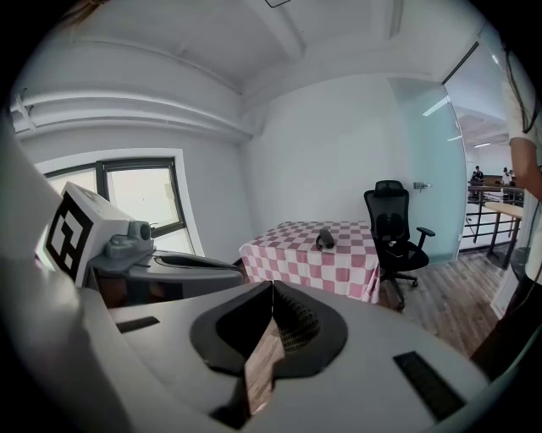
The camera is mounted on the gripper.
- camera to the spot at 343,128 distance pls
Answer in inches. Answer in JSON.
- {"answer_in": 48.9}
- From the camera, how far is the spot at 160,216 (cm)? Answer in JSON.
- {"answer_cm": 127.8}
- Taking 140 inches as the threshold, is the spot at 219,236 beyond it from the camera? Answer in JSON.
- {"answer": false}
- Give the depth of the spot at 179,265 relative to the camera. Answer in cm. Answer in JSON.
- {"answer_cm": 12.1}
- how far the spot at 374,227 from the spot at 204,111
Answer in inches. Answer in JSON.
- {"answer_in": 86.7}
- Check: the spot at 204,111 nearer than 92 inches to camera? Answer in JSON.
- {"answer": true}
